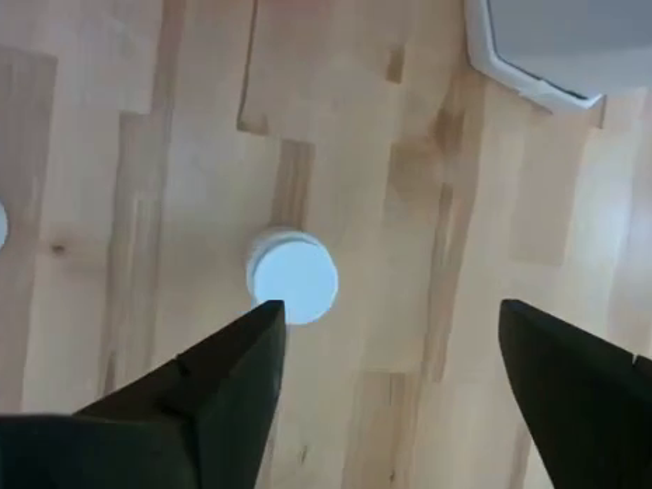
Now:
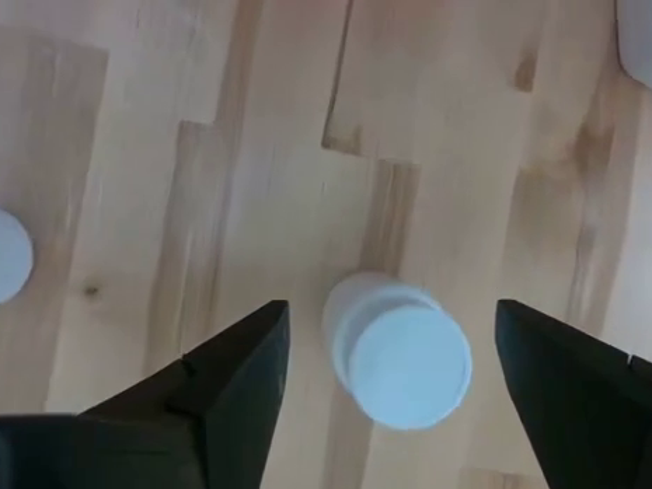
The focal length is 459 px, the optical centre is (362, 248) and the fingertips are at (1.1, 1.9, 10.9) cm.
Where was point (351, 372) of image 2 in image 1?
[255, 288]
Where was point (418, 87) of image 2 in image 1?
[312, 81]
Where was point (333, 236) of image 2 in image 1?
[249, 198]
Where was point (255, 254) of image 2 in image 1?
[189, 214]
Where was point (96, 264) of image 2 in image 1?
[61, 227]
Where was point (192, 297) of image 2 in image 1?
[141, 251]
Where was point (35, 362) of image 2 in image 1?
[16, 309]
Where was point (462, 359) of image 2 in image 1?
[331, 277]
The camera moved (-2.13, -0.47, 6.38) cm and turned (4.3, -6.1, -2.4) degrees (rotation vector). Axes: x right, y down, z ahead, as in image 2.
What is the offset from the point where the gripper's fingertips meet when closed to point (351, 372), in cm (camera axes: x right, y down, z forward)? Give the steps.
In image 1: (255, 288)
Lens distortion: small
Corrected for the turn = (255, 288) rotated by (-4.3, 6.1, 2.4) degrees = (302, 318)
Parallax in y = 318 - 372 = -54 px
Pixels from centre = 318 - 248 = 70 px
Depth = (focal length × move down - pixels from centre × move ahead) / parallax = (459 × (-0.47) - 70 × 6.38) / (-54) = (-215.73 - 446.6) / (-54) = -662.33 / (-54) = 12.3 cm
Right of the camera = (x - centre x) × depth / focal length = (351 - 362) × 12.3 / 459 = -0.3 cm
Down from the camera = (y - centre y) × depth / focal length = (372 - 248) × 12.3 / 459 = 3.3 cm
From the fingertips = (right, down, depth) - fingertips = (-0.3, 3.3, 12.3) - (1.1, 1.9, 10.9) = (-1.4, 1.4, 1.4) cm
Between the fingers? no
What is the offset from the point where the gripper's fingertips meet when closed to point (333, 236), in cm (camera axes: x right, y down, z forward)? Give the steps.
In image 1: (249, 198)
Lens distortion: small
Corrected for the turn = (249, 198) rotated by (-4.3, 6.1, 2.4) degrees = (302, 230)
Parallax in x = 302 - 333 = -31 px
Pixels from centre = 302 - 362 = -60 px
Depth = (focal length × move right - pixels from centre × move ahead) / parallax = (459 × (-2.13) - (-60) × 6.38) / (-31) = (-977.67 - (-382.8)) / (-31) = -594.87 / (-31) = 19.2 cm
Right of the camera = (x - centre x) × depth / focal length = (333 - 362) × 19.2 / 459 = -1.2 cm
Down from the camera = (y - centre y) × depth / focal length = (236 - 248) × 19.2 / 459 = -0.5 cm
From the fingertips = (right, down, depth) - fingertips = (-1.2, -0.5, 19.2) - (1.1, 1.9, 10.9) = (-2.3, -2.4, 8.3) cm
Between the fingers? no
